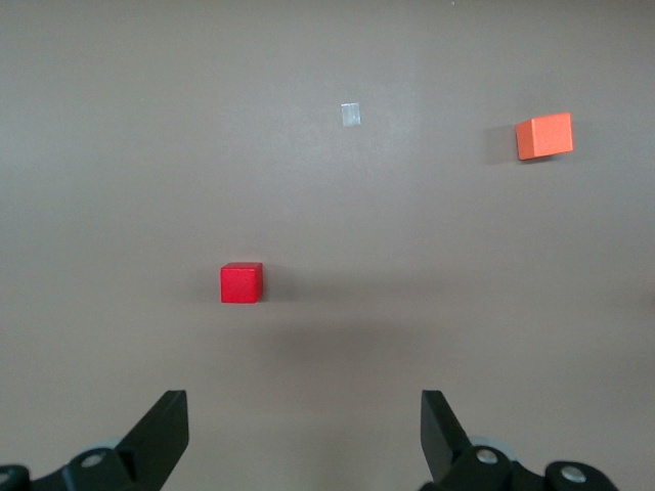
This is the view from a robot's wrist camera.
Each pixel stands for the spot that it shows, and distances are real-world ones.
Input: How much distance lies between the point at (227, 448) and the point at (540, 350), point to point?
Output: 50.2 cm
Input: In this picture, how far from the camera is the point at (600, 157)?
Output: 54.9 cm
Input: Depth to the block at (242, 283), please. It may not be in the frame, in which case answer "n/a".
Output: 52.7 cm
